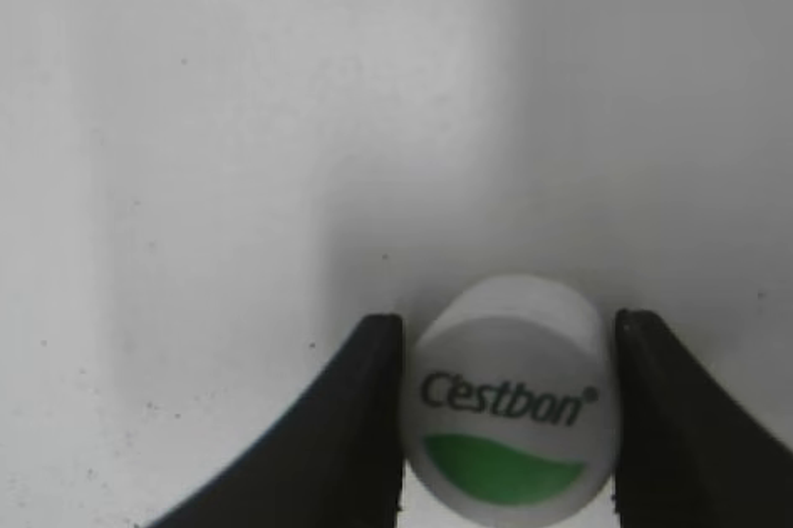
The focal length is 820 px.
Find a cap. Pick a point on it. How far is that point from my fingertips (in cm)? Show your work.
Where the fingertips would meet: at (512, 380), depth ≈ 12.1 cm
Cap: at (508, 398), depth ≈ 10.8 cm
Forward = object depth - fingertip depth = 10.8 - 12.1 = -1.3 cm
Right of the fingertips ≈ 0.0 cm
Down from the fingertips ≈ -0.1 cm
Total distance = √(forward² + right² + down²) = √((-1.3)² + 0.0² + (-0.1)²) = 1.3 cm
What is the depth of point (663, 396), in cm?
9.3
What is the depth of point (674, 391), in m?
0.094
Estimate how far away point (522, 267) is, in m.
0.121
